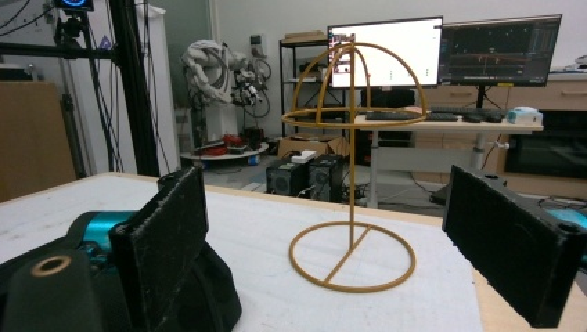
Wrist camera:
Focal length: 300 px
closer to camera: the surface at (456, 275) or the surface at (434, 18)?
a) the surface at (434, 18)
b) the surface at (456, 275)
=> b
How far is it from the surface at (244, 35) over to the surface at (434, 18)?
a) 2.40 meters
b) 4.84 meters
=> a
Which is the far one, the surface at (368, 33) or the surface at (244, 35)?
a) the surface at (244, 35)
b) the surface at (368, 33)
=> a
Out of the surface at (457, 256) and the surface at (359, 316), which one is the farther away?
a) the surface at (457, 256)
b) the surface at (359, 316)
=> a
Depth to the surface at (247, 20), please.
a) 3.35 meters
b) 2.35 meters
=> a
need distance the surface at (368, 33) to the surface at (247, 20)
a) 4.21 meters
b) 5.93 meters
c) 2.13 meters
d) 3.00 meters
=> c
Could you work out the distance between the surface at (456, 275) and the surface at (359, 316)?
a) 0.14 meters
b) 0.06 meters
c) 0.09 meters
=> a
